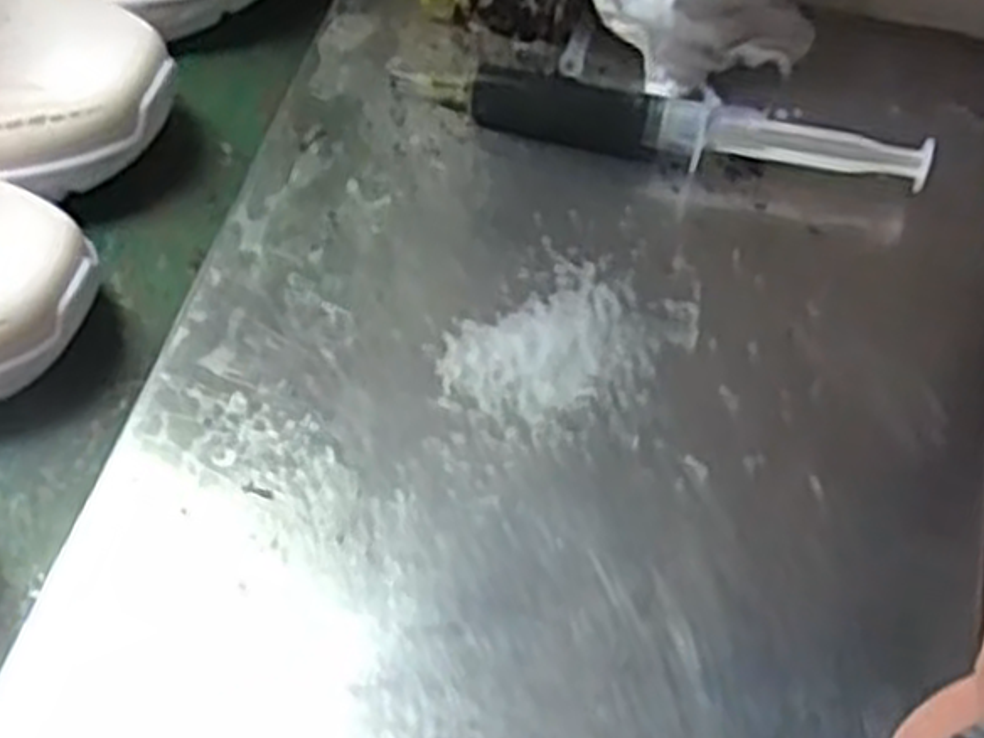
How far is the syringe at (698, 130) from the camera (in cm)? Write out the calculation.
Opposite edges: (397, 83), (930, 174)
Actual span ≈ 17.8 cm
Span in pixels = √((930 − 397)² + (174 − 83)²) = 541 px
Focal length ≈ 1320 px
Depth = focal length × actual span ÷ span in pixels = 1320 × 17.8 ÷ 541 = 43.4 cm
